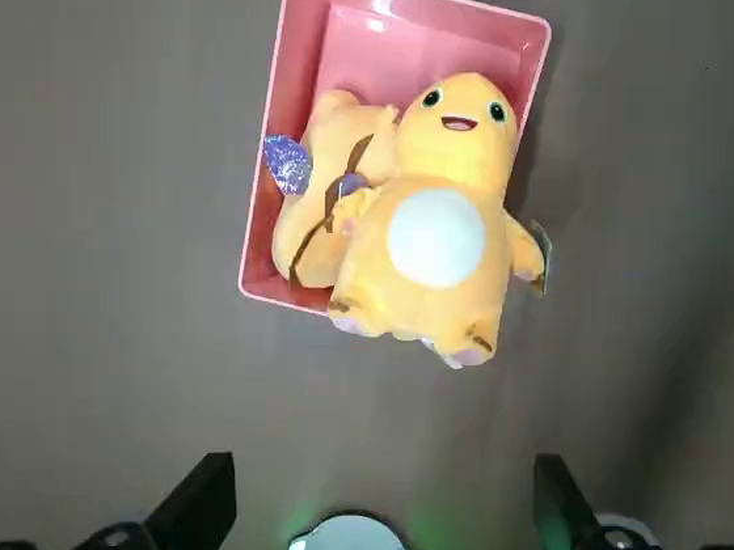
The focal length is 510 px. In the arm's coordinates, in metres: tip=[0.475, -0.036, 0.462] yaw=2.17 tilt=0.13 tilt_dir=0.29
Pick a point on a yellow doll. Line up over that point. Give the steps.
Yellow doll: at (437, 245)
Where the gripper would land: (421, 285)
Error right in the image ≈ 0.012 m
Error up in the image ≈ 0.030 m
Image right, in the arm's axes = (cos(yaw), sin(yaw)) = (cos(2.17), sin(2.17)) = (-0.564, 0.826)
Image up, in the arm's axes = (-sin(yaw), cos(yaw)) = (-0.826, -0.564)
Move = error right × image right + error up × image up = 0.012 × (-0.564, 0.826) + 0.030 × (-0.826, -0.564) = (-0.032, -0.007) m
New position = tip + move = (0.475, -0.036) + (-0.032, -0.007) = (0.443, -0.043) m
Distance to move = √((-0.032)² + (-0.007)²) = 0.033 m
Lined up before moving (within 0.02 m)? 0.033 ≥ 0.02, so no
